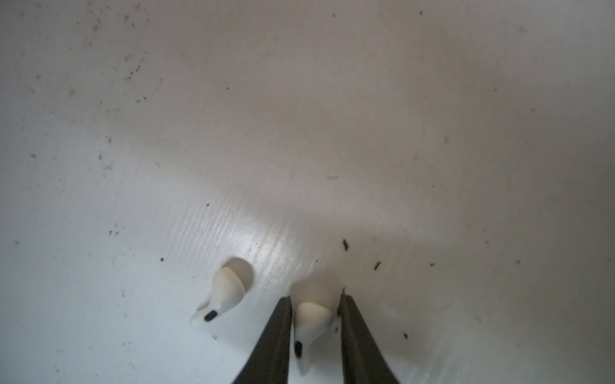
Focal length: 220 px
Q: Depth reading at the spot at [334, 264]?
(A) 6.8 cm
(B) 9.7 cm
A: B
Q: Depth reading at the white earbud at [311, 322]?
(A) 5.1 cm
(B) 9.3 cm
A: B
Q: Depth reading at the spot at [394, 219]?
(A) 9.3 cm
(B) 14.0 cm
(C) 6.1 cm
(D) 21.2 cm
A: A
